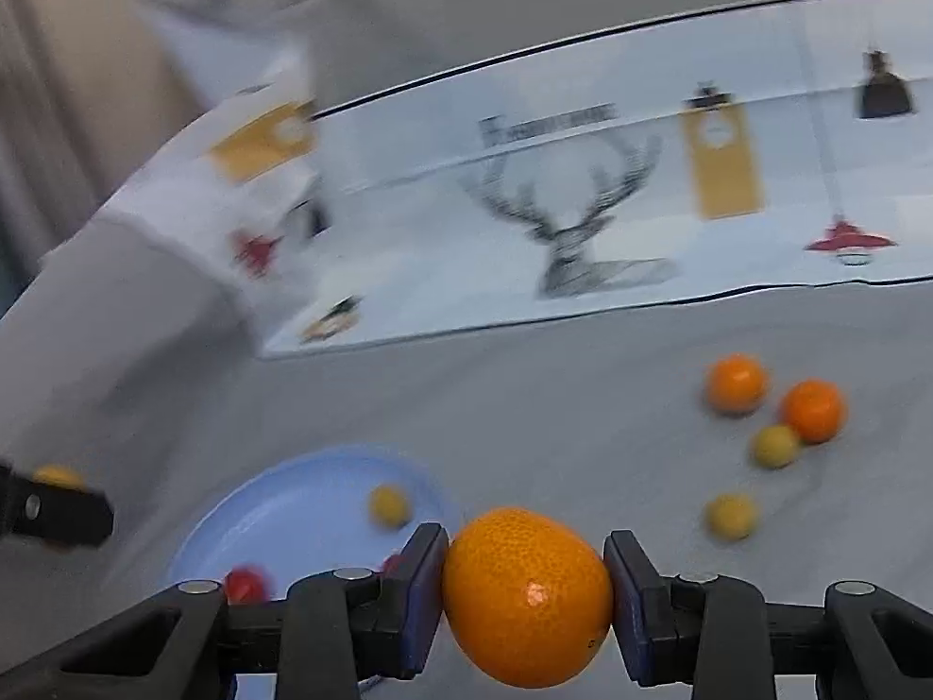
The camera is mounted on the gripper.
Because of the yellow fruit seen at (731, 512), which side of the frame is the safe lane, left or right? Return JSON.
=> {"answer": "left"}
If a background remover erased everything farther away than the nearer of the yellow fruit seen at (731, 512) and the orange seen at (526, 593), would the yellow fruit seen at (731, 512) be erased? Return JSON.
=> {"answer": "yes"}
In a depth image where larger numbers mean farther from the camera, which would have the smaller value, the orange seen at (526, 593) or the yellow fruit seen at (731, 512)? Return JSON.
=> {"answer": "the orange"}
Pushing it toward the image centre, which direction does the yellow fruit seen at (731, 512) go: left or right? Return JSON.
=> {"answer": "left"}
